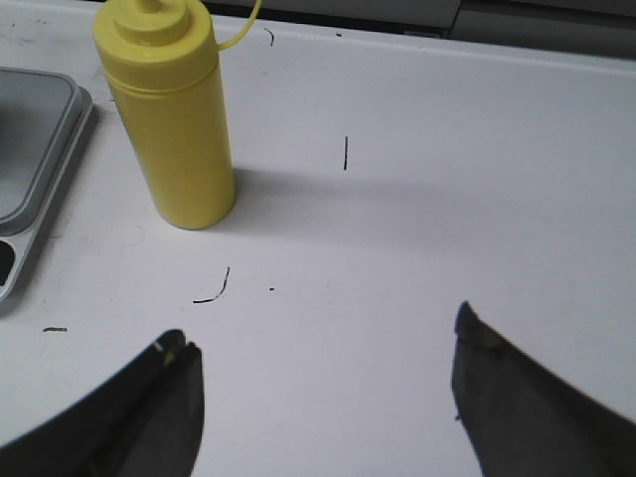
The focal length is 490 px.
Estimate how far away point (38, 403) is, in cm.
30.8
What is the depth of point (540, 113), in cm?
47.1
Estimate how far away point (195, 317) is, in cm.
34.4
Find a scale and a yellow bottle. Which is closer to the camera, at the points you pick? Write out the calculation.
Scale: pixel (47, 118), depth ≈ 37.9 cm
Yellow bottle: pixel (157, 49), depth ≈ 24.6 cm
Depths: 24.6 < 37.9
Closer: yellow bottle
